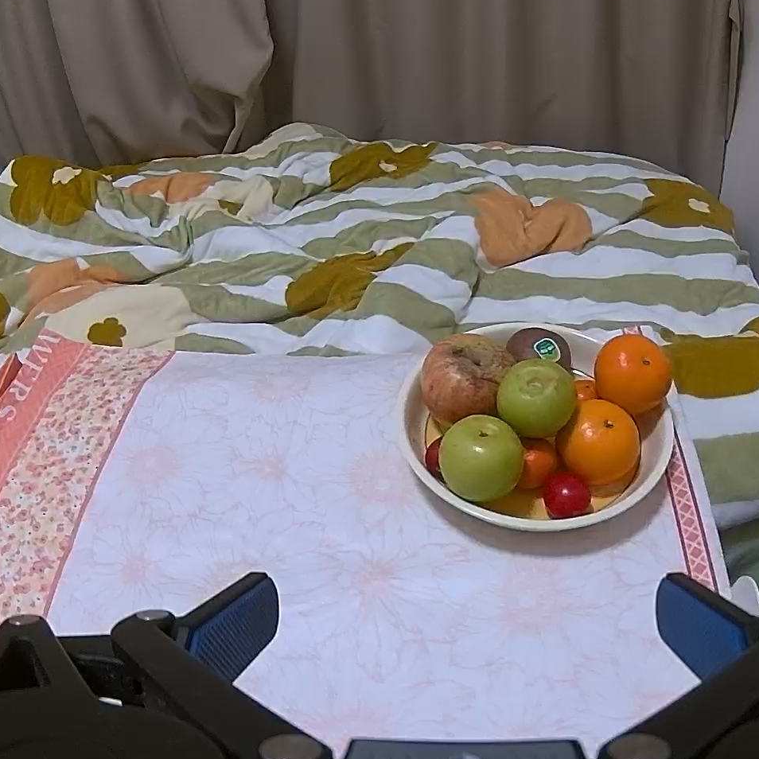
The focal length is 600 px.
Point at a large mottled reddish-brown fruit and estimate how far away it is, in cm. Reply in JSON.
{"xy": [466, 379], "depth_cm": 40.0}
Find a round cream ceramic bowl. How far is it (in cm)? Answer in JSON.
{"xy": [655, 459], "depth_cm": 40.1}
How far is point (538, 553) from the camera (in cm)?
38.3
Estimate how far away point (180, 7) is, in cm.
97.5
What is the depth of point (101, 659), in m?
0.08
